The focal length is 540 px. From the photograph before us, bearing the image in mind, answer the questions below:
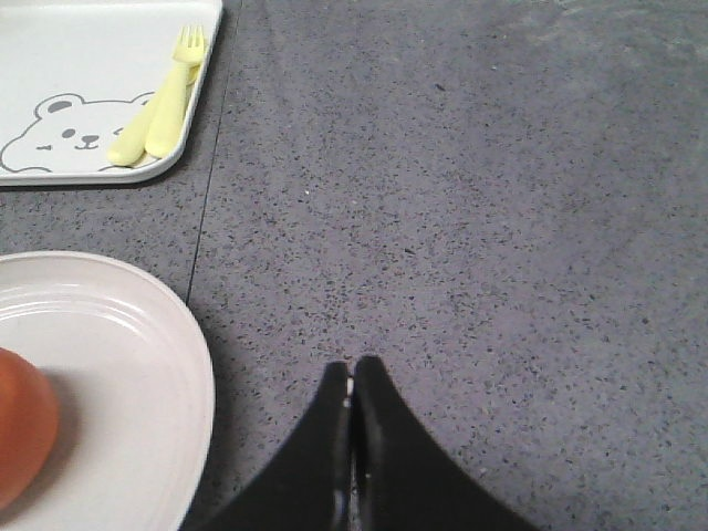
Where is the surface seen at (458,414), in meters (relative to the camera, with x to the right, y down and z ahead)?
(0.049, 0.074, 0.249)

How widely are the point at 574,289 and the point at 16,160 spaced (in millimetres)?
365

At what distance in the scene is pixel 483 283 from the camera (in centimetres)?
30.0

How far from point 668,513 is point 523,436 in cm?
6.1

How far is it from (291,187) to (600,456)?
0.753 ft

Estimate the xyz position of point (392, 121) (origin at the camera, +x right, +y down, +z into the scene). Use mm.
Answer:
(31, -97, 404)

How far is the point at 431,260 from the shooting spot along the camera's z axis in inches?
12.29

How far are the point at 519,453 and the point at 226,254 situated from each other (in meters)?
0.187

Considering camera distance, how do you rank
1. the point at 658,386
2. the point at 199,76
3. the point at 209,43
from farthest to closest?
the point at 209,43 > the point at 199,76 > the point at 658,386

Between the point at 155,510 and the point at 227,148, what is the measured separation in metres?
0.242

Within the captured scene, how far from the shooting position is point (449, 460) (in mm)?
76

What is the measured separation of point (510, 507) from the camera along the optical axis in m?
0.223

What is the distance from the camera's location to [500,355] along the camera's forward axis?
0.269m

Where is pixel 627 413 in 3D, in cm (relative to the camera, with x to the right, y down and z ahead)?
(12.6, 7.3, 24.9)

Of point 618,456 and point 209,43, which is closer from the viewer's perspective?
point 618,456

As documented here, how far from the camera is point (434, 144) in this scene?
38.5 cm

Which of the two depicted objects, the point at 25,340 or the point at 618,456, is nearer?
the point at 618,456

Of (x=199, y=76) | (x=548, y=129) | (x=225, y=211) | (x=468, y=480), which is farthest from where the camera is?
(x=199, y=76)

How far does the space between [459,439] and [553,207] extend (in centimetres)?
16.7

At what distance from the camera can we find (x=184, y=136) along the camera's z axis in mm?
371

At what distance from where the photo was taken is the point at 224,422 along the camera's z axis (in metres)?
0.251

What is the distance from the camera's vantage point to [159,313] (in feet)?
0.879

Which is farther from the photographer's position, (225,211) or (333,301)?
(225,211)
